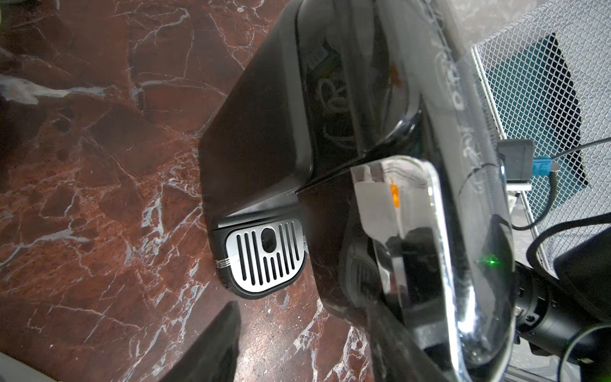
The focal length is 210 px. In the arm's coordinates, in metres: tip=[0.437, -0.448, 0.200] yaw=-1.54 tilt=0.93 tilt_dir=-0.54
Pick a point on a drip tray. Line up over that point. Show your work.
Drip tray: pixel (259, 265)
Spot straight below the gripper: (208, 277)
Error right in the image: about 0.049 m
Error up in the image: about 0.011 m
Image right, in the arm's axes = (cos(yaw), sin(yaw)) = (cos(-1.54), sin(-1.54)) = (0.031, -1.000)
Image up, in the arm's axes = (-sin(yaw), cos(yaw)) = (1.000, 0.031)
Move = error right * image right + error up * image up = 0.049 * (0.031, -1.000) + 0.011 * (1.000, 0.031) = (0.013, -0.049) m
New position = tip + move = (0.437, -0.448) + (0.013, -0.049) = (0.450, -0.497) m
Length of the move = sqrt(0.013^2 + (-0.049)^2) = 0.051 m
Lined up to begin with (within 0.02 m)? 0.051 >= 0.02, so no
